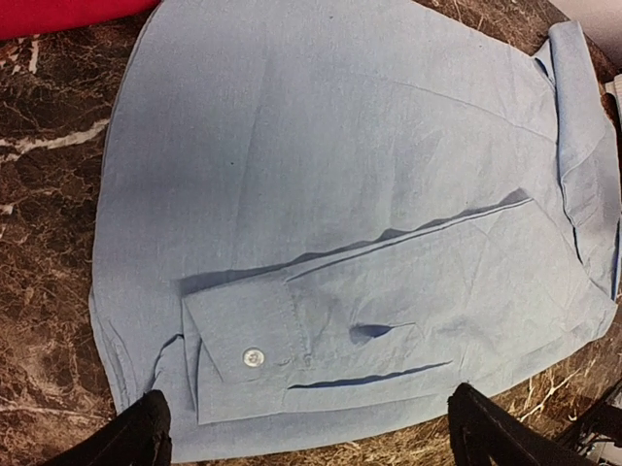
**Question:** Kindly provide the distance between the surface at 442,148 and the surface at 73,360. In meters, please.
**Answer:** 0.302 m

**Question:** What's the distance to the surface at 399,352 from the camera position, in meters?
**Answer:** 0.227 m

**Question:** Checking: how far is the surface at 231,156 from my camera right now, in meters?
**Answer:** 0.182 m

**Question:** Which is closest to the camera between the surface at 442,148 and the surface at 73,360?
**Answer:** the surface at 73,360

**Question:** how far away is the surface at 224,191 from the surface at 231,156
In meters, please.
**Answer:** 0.020 m

